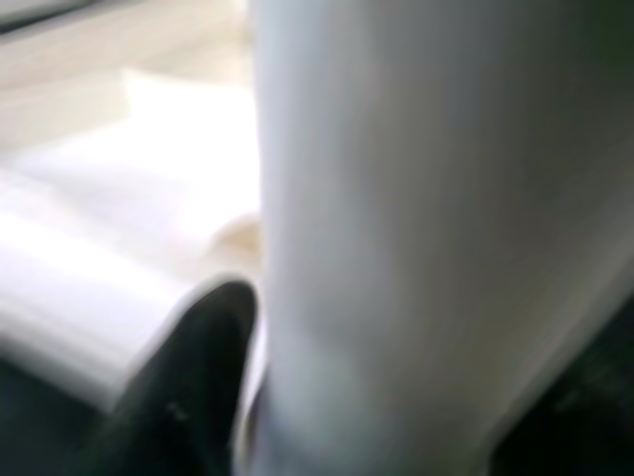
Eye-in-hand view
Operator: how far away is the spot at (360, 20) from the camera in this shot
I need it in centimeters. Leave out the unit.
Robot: 6.3
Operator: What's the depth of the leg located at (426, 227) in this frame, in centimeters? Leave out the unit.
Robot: 6.9
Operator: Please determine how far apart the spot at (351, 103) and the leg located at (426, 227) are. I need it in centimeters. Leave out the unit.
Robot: 2.6
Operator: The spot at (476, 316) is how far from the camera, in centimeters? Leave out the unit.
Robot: 6.9
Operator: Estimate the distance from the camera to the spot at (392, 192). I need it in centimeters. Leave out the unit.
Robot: 6.6
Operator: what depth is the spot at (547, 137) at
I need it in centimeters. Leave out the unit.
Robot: 5.4
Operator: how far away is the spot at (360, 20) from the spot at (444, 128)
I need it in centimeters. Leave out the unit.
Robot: 2.2
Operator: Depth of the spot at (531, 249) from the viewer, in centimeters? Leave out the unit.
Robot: 6.2
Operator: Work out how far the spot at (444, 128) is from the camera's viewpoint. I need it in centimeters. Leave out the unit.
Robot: 6.1
